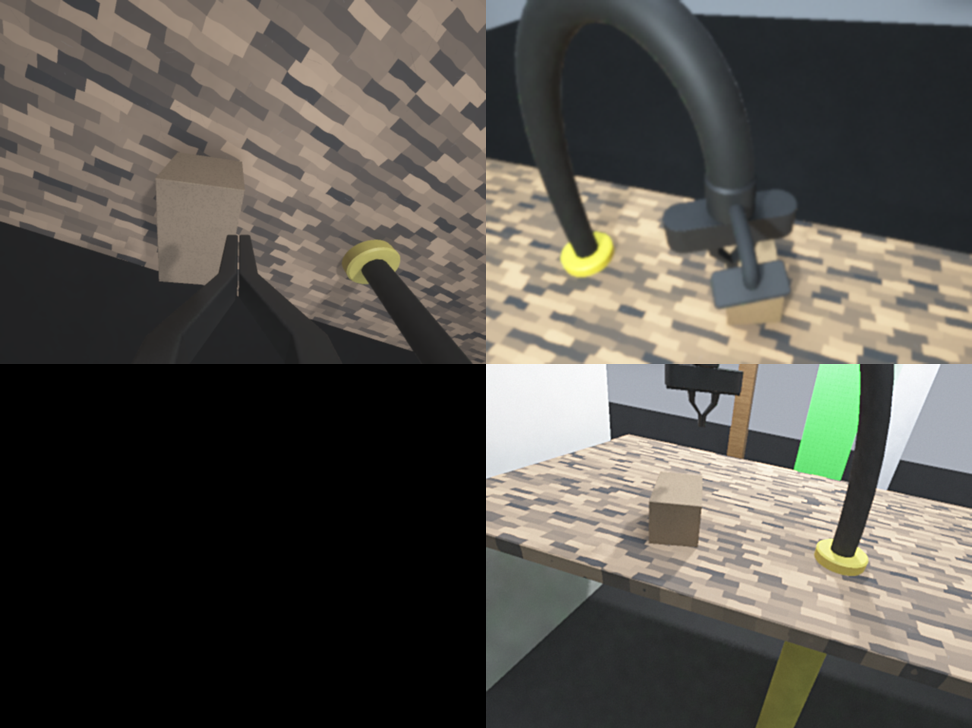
the box at (196, 216) distance to camera: 7.5 inches
estimated depth of pixel (229, 1): 7.0 inches
d(the box at (196, 216), pixel (93, 345)): 91.4 inches
